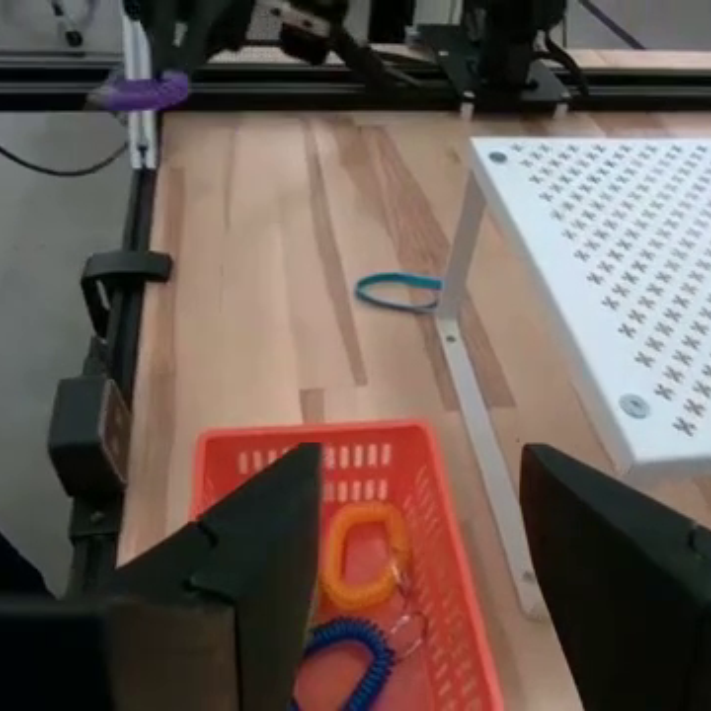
Seen in this image, does the gripper lie left or right of the blue coil near <342, 631>?
right

With the orange tray near <382, 455> as the fixed target, is the blue coil near <342, 631> moved down or up in the image?
up

In which vertical direction, as seen in the image, should the gripper move to get farther from the orange coil near <376, 512>?
up

Does the gripper undershoot the orange tray near <382, 455> with its fingertips when it advances 20 inches in its pointing direction?
no

